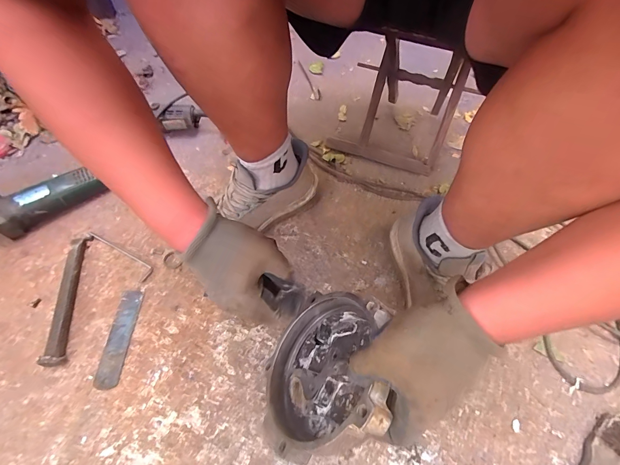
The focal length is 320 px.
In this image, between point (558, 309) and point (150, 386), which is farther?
point (150, 386)

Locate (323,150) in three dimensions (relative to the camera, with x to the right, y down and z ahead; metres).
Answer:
(0.034, -0.199, 0.769)

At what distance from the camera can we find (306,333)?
1.375 feet

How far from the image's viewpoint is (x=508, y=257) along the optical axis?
614 millimetres

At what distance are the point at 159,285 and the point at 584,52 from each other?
2.048ft

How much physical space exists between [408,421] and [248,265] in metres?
0.198

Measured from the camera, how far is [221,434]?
46.2 centimetres

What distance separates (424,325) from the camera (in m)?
0.258

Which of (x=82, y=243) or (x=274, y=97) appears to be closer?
(x=274, y=97)

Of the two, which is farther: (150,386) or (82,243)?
(82,243)

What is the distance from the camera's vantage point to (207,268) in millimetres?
318

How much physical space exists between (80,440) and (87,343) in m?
0.140

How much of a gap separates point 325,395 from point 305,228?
350mm

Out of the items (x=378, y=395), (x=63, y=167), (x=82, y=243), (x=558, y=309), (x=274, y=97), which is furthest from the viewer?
(x=63, y=167)

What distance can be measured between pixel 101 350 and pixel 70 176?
370mm

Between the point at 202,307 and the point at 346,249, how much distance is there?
28.7 centimetres

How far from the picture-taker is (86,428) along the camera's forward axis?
1.517 feet

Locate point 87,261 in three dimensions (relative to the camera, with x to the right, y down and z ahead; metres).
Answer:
(-0.422, 0.055, 0.604)

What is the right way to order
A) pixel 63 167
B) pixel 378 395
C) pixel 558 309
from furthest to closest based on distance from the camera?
pixel 63 167 → pixel 378 395 → pixel 558 309

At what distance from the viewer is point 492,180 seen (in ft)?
1.016

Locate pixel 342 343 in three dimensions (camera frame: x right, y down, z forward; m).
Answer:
(0.040, 0.138, 0.395)

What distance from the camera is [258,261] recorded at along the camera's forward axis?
0.327 m

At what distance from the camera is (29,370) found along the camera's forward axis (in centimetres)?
50.5
